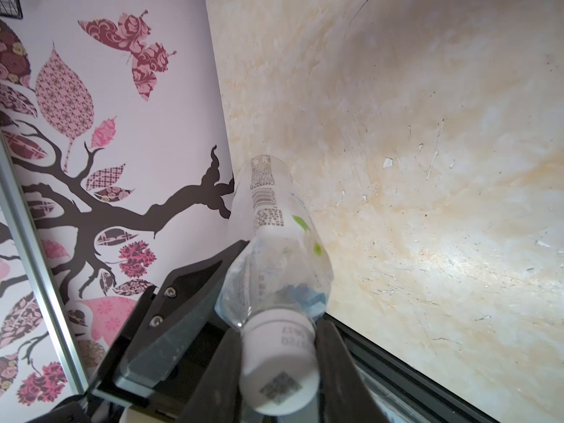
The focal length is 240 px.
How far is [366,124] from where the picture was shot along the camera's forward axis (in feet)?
0.98

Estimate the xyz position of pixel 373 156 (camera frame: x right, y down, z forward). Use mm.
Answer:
(117, -66, 302)

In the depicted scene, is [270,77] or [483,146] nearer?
[483,146]

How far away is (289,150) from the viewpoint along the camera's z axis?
43.2 centimetres

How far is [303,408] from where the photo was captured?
0.08 metres

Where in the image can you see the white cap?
[280,366]

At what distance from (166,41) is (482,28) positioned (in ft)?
2.08

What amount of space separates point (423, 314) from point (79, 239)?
657 millimetres

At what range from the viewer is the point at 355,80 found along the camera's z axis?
296mm

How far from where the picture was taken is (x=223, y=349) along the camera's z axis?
0.08 metres

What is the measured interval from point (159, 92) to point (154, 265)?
1.341 feet

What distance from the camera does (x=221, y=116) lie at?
2.200 feet

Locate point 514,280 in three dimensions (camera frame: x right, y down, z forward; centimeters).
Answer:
(21.1, 5.8, 22.2)

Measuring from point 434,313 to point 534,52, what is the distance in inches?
9.79

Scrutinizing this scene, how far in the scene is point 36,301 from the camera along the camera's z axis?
47.5cm

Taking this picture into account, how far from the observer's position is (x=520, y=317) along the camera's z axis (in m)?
0.23

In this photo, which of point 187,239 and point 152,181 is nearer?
point 152,181

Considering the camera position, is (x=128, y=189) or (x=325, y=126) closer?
(x=325, y=126)
